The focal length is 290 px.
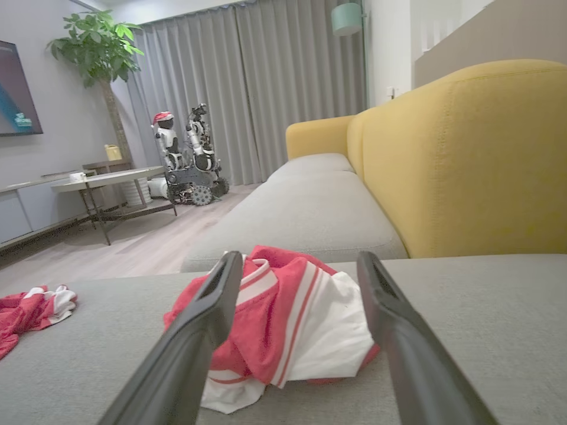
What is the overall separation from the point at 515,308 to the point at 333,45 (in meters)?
3.741

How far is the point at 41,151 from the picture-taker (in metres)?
2.615

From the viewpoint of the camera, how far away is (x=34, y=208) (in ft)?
6.992

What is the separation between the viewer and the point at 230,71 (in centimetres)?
367.9

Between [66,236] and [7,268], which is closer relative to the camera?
[7,268]

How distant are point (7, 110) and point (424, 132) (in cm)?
303.6

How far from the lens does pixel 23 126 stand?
2414 millimetres

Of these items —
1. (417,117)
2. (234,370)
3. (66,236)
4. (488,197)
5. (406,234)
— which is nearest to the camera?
(234,370)

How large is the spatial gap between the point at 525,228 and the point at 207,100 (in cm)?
384.7

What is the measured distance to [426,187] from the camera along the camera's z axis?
574 millimetres

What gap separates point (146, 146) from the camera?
406.1 centimetres

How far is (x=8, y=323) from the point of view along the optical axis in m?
0.405

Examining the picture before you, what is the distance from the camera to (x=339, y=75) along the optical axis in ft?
11.507

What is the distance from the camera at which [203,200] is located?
300.0 cm

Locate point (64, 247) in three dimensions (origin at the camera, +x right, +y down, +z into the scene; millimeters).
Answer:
(-1637, 264, 2192)

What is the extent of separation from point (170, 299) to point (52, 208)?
7.980 feet

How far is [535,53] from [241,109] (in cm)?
342.5

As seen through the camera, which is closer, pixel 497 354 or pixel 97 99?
pixel 497 354

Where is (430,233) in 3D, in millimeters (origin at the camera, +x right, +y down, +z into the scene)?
(304, 43, 587)

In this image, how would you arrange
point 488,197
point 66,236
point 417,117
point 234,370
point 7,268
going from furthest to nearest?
point 66,236
point 7,268
point 417,117
point 488,197
point 234,370

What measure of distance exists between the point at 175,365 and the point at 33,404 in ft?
1.118

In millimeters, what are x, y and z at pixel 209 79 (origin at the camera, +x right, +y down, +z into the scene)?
(-908, -1631, 3744)

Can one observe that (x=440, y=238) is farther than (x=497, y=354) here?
Yes
